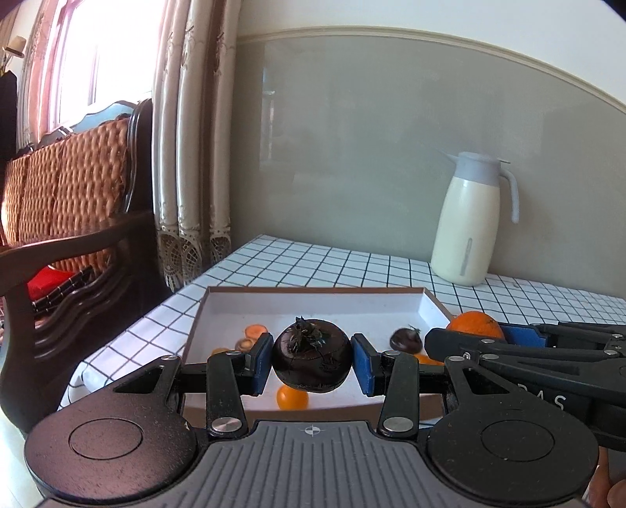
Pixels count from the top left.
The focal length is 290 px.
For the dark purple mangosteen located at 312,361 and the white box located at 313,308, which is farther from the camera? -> the white box
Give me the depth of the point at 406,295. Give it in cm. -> approximately 43.9 cm
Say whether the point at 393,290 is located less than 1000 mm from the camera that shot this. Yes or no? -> yes
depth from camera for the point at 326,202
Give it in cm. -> approximately 70.0 cm
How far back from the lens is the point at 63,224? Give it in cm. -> approximately 74.3 cm
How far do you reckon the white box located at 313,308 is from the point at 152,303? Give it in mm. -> approximately 576 mm
